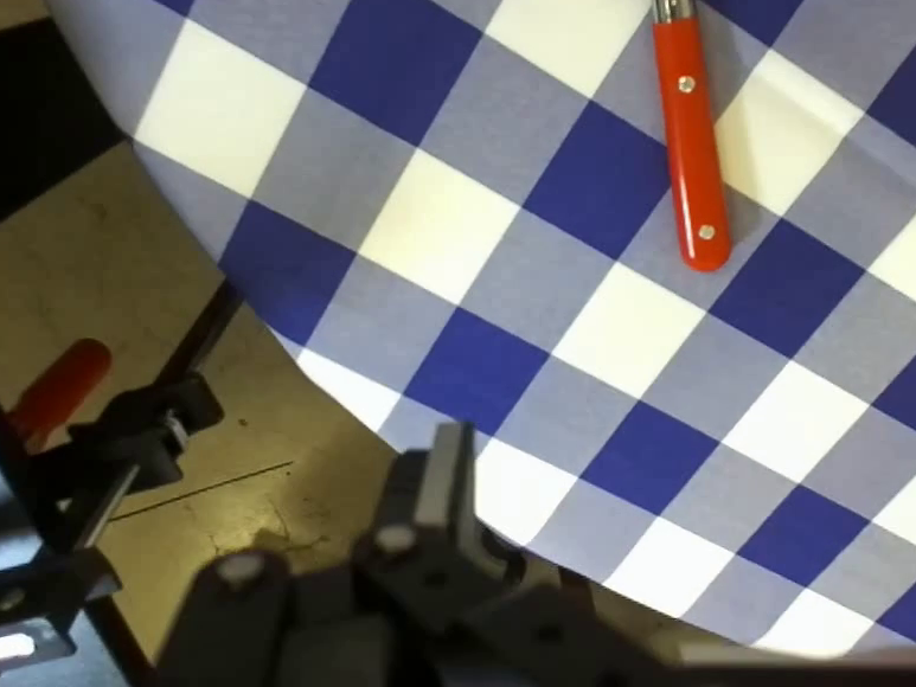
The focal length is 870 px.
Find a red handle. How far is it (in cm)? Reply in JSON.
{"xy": [705, 241], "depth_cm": 31.0}
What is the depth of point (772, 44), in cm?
28.9
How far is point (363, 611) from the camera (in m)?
0.114
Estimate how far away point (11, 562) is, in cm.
28.9
